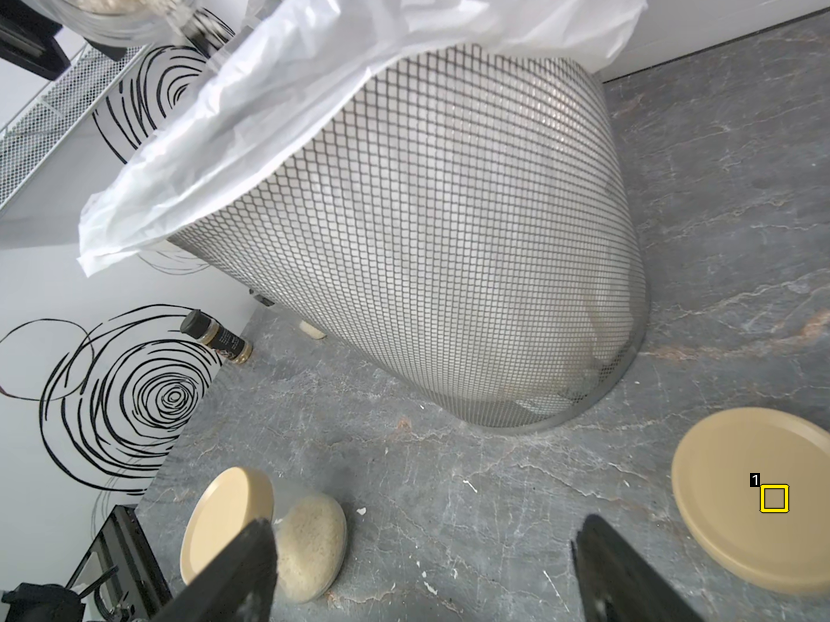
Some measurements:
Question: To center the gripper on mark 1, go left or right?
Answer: Right

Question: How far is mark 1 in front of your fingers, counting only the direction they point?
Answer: 77mm

